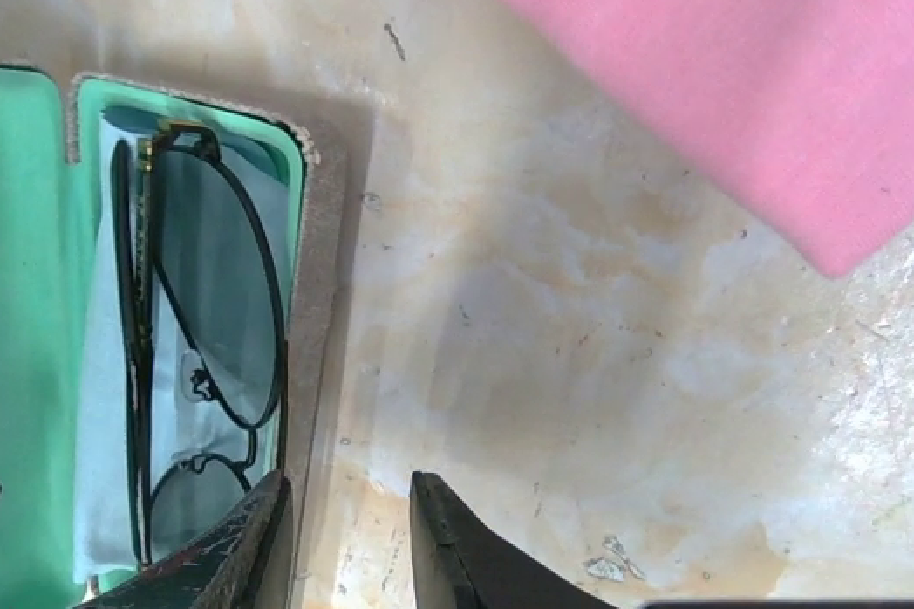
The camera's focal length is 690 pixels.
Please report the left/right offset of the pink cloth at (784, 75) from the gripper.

0.059 m right

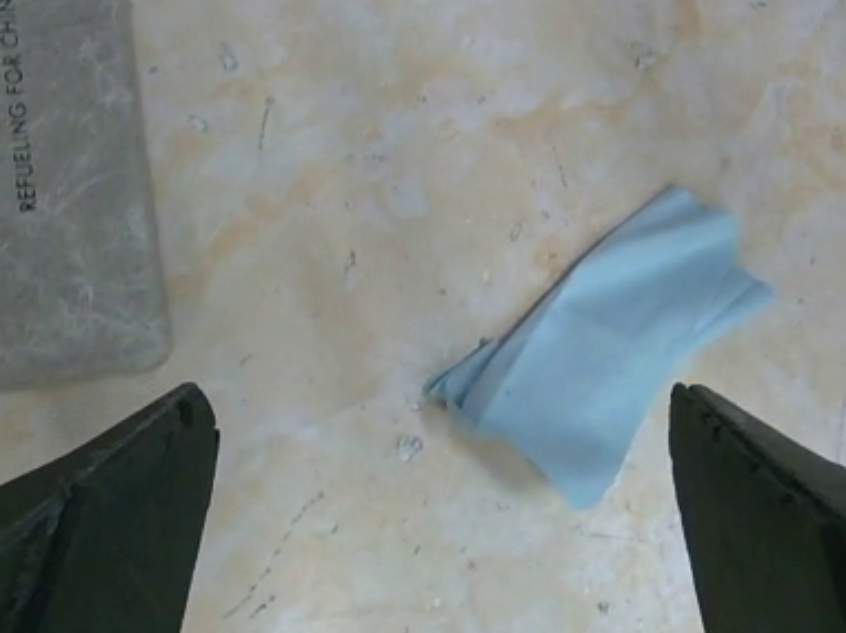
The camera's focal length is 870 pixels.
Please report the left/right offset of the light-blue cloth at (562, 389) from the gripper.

0.041 m right

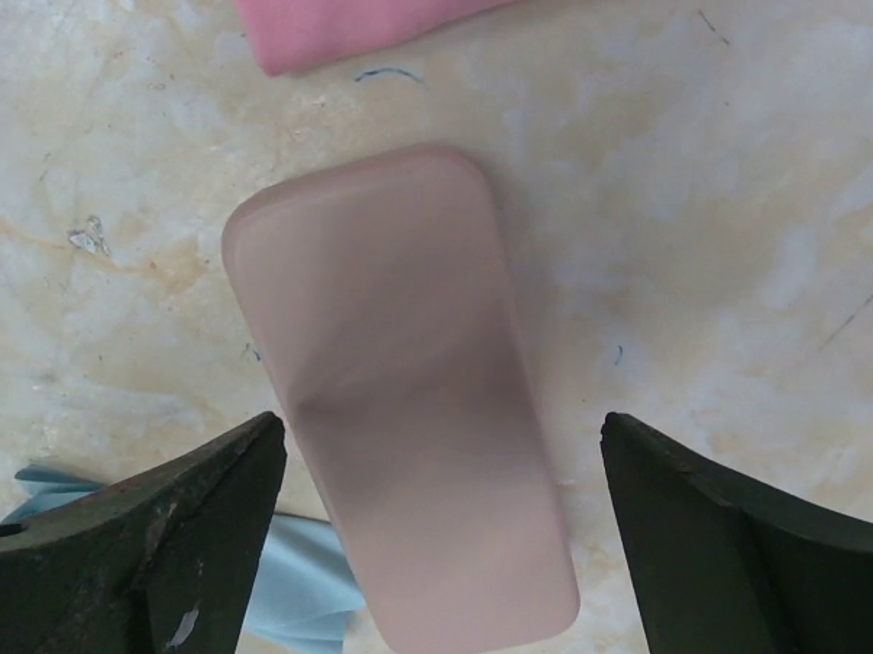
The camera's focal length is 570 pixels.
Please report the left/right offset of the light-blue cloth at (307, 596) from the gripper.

0.054 m left

